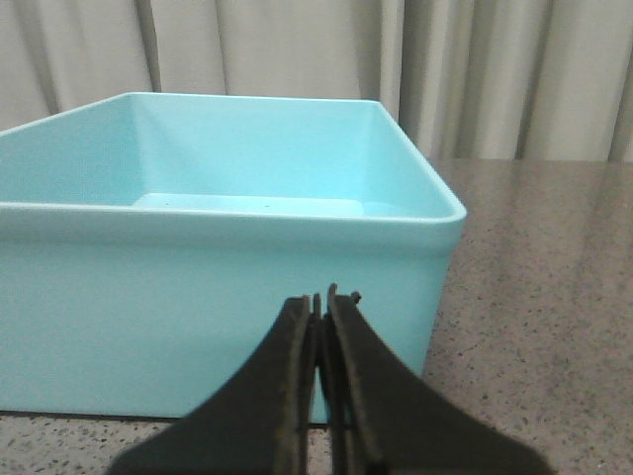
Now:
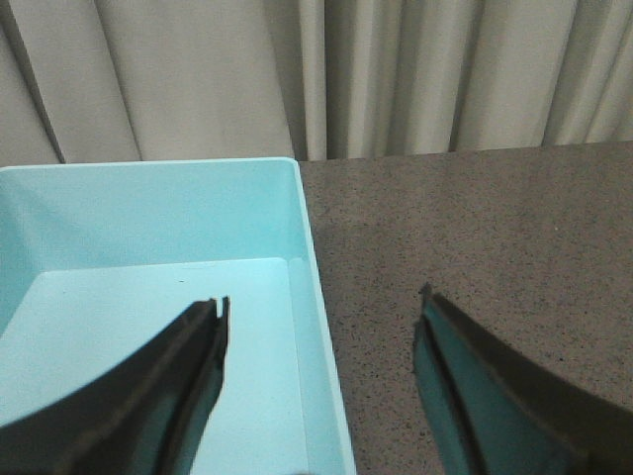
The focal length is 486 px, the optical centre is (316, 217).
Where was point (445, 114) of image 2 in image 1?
[512, 121]
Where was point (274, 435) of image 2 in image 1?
hidden
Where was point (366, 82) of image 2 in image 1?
[438, 85]
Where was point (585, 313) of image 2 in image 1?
out of view
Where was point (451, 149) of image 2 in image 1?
[518, 157]
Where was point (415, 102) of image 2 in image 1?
[483, 110]
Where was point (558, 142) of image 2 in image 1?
[624, 159]
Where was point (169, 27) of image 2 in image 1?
[273, 24]
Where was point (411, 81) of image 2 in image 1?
[480, 91]
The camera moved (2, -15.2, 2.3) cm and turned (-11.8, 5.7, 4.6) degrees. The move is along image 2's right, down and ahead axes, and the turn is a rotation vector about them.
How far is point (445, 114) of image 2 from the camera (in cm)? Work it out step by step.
In image 1: (512, 121)
Lens distortion: small
With the camera's turn undone = (512, 121) rotated by (11.8, -5.7, -4.6) degrees = (456, 2)
Disparity in y = 2 - 114 = -112 px
Pixels from centre = 2 - 217 = -215 px
Depth = (focal length * move down - pixels from centre * move ahead) / disparity = (486 * (-15.2) - (-215) * 2.3) / (-112) = (-7387.2 - (-494.5)) / (-112) = -6892.7 / (-112) = 61.5 cm
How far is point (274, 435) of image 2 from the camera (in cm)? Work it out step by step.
In image 1: hidden, so can't triangulate
Depth by eye ≈ 30.5 cm
